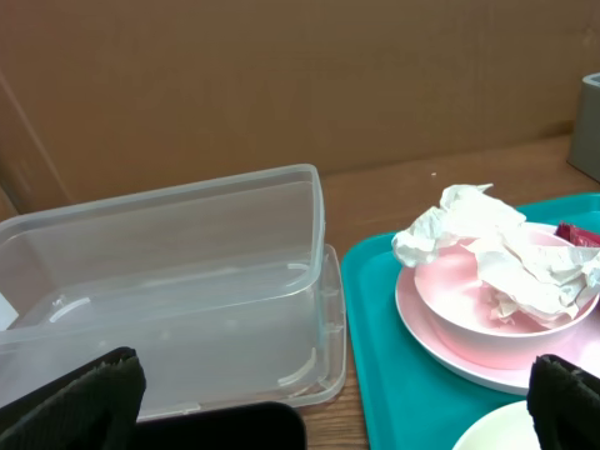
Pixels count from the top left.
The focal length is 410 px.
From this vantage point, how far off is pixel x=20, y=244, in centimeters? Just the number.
43.5
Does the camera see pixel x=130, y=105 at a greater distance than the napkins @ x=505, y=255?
Yes.
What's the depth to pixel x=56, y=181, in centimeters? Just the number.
67.2
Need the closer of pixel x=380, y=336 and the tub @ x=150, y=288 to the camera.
pixel x=380, y=336
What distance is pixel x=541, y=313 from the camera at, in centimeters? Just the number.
22.7
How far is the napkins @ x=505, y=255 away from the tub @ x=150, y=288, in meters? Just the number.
0.355
